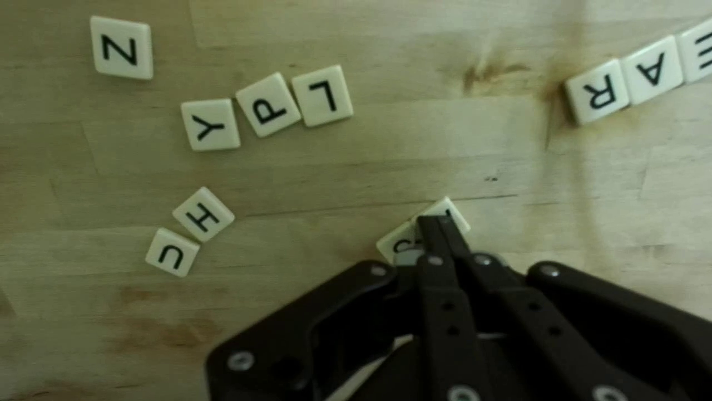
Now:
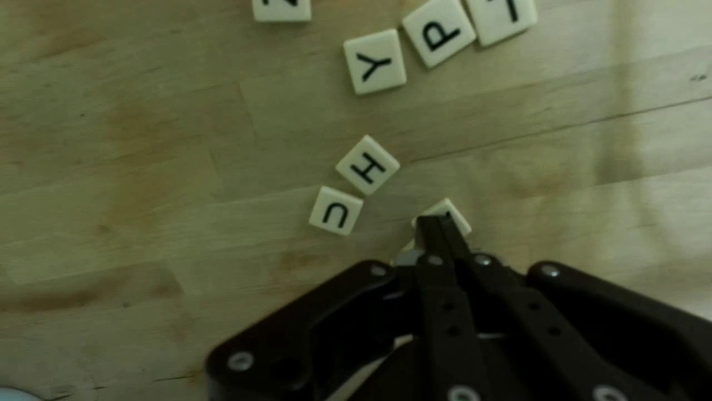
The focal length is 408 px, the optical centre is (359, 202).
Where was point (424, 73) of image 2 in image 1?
[257, 141]
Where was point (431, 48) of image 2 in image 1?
[261, 121]
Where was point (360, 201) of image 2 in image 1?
[196, 247]
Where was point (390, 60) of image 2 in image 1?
[223, 125]
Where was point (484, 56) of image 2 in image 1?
[310, 135]
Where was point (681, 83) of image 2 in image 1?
[477, 182]
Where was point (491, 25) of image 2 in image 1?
[314, 111]
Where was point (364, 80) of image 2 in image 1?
[199, 139]
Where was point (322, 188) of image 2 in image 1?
[159, 230]
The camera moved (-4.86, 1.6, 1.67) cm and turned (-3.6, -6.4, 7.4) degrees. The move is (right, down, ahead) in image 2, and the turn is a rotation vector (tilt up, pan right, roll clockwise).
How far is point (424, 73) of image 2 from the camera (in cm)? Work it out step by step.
Match in image 1: (257, 141)
Lens distortion: small
Corrected for the turn = (257, 141) rotated by (3.6, 6.4, -7.4) degrees = (295, 127)
Shift in x = 295 - 424 = -129 px
Pixels from centre = 295 - 359 = -64 px
Depth = (focal length * move right - pixels from centre * move ahead) / shift = (408 * (-4.86) - (-64) * 1.67) / (-129) = (-1982.88 - (-106.88)) / (-129) = -1876 / (-129) = 14.5 cm
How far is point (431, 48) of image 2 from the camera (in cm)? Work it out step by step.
Match in image 1: (261, 121)
Lens distortion: small
Corrected for the turn = (261, 121) rotated by (3.6, 6.4, -7.4) degrees = (296, 106)
Shift in x = 296 - 431 = -135 px
Pixels from centre = 296 - 359 = -63 px
Depth = (focal length * move right - pixels from centre * move ahead) / shift = (408 * (-4.86) - (-63) * 1.67) / (-135) = (-1982.88 - (-105.21)) / (-135) = -1877.67 / (-135) = 13.9 cm
